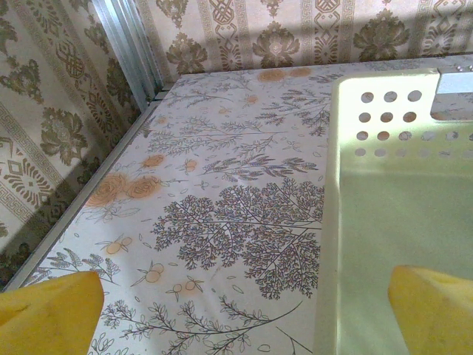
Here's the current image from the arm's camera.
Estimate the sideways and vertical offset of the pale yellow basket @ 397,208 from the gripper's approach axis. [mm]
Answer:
114 right and 39 down
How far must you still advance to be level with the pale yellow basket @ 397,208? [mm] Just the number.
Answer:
109
